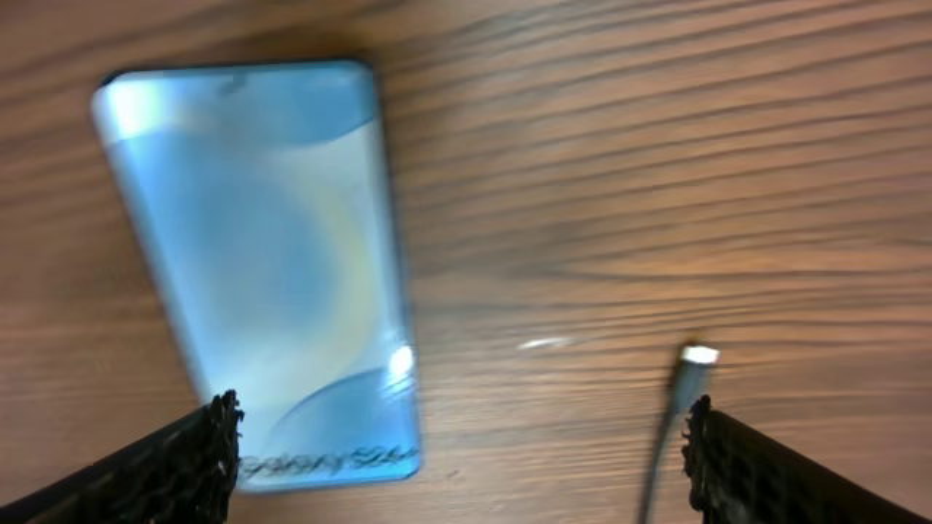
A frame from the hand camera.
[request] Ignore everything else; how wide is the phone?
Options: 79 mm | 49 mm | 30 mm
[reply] 79 mm
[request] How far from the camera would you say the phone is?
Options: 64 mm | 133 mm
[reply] 133 mm
